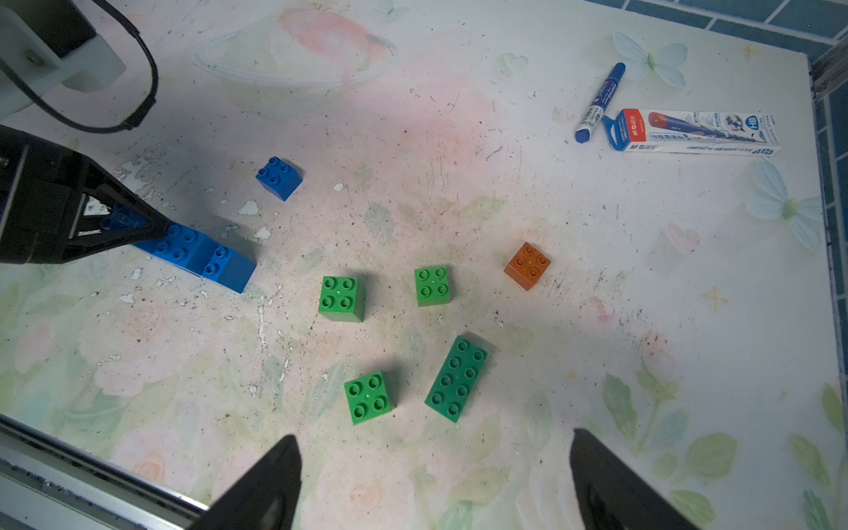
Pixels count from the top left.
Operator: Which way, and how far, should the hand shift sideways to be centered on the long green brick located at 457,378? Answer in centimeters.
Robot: right: 2.5 cm
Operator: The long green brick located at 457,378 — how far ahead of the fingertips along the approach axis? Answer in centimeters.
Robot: approximately 13.4 cm
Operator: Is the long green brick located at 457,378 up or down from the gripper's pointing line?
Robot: down
